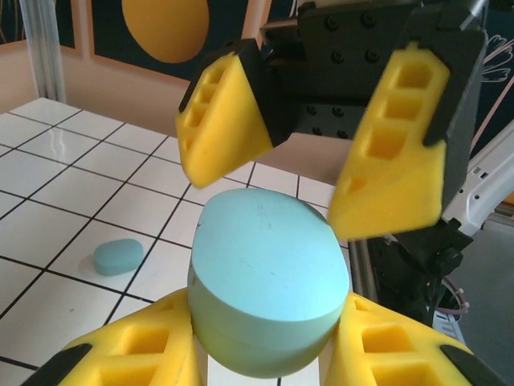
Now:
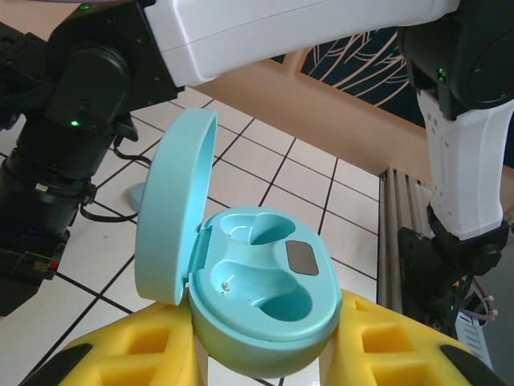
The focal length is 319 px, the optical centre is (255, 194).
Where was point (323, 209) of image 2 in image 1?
hidden
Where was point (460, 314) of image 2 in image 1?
[436, 313]
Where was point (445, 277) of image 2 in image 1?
[416, 282]
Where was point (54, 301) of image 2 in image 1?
out of view
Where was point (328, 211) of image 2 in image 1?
hidden
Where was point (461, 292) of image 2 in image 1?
[433, 292]
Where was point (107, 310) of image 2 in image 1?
out of view
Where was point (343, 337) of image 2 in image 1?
on the gripper
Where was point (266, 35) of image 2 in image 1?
hidden
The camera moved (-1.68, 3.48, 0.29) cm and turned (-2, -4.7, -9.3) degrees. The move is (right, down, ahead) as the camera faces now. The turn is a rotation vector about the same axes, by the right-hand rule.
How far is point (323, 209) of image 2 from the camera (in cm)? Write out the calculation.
Match in image 1: hidden, so can't triangulate
Depth by eye: about 53.7 cm
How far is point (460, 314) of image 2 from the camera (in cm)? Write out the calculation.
Match in image 1: (436, 313)
Lens distortion: small
Without the rotation = (436, 313) rotated by (2, 4.7, 9.3) degrees = (447, 337)
Parallax in y = 337 - 314 = 23 px
Pixels from centre = 337 - 194 = 143 px
Depth = (focal length * move down - pixels from centre * move ahead) / parallax = (319 * 3.48 - 143 * 0.29) / 23 = (1110.12 - 41.47) / 23 = 1068.65 / 23 = 46.5 cm
